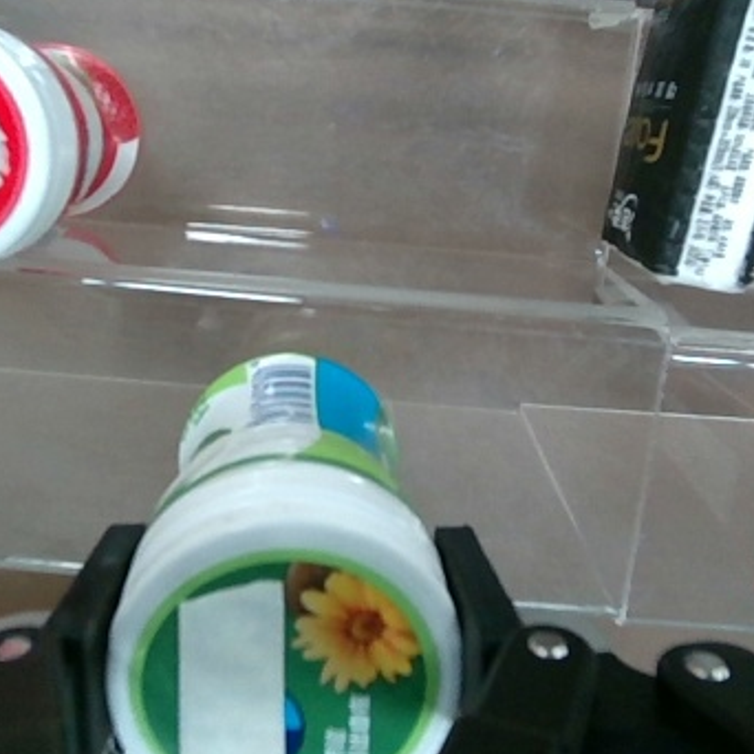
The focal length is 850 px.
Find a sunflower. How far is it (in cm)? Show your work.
Position in the image: (356, 629)
Endpoints: (316, 589), (390, 682)
Apparent span = √((390 - 316)² + (682 - 589)²) = 119 px
Actual span ≈ 1.8 cm
Depth = focal length × actual span / apparent span = 850 × 1.8 / 119 = 12.9 cm
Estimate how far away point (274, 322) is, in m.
0.212
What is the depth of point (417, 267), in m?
0.262
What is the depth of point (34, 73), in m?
0.178
